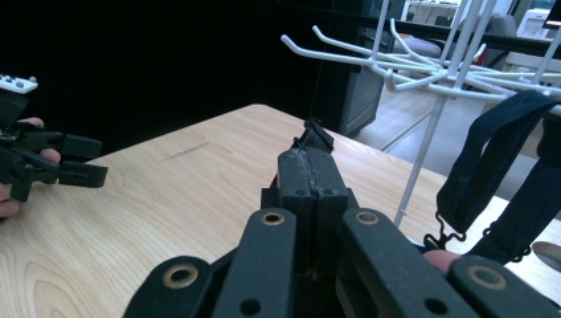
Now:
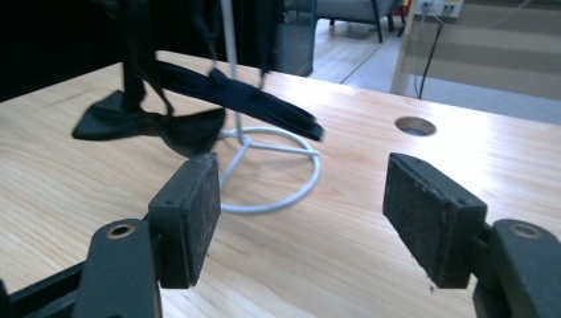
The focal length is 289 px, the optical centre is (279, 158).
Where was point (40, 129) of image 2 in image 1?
[166, 187]
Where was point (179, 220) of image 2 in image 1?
on the gripper
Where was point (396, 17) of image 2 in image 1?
hidden
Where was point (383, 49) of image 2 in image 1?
[447, 104]
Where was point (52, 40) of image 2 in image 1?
[152, 68]
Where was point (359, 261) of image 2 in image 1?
out of view
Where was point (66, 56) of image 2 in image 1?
[160, 82]
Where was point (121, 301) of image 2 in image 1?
on the gripper
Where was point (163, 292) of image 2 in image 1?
out of view
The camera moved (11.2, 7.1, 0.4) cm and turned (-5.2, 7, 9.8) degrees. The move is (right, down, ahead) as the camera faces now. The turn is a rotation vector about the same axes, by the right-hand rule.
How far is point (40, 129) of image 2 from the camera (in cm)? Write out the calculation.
Same point in image 1: (166, 187)
Lens distortion: small
With the camera's turn undone = (166, 187) rotated by (5.2, -7, -9.8) degrees = (129, 184)
Parallax in x = 129 - 40 = 89 px
Pixels from centre = 129 - 279 = -150 px
Depth = (focal length · move right - pixels from centre · move ahead) / parallax = (289 · 11.2 - (-150) · 0.4) / 89 = (3236.8 - (-60)) / 89 = 3296.8 / 89 = 37.0 cm
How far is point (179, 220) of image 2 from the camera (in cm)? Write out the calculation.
Same point in image 1: it moves with the camera, so can't triangulate
Depth ≈ 6.8 cm
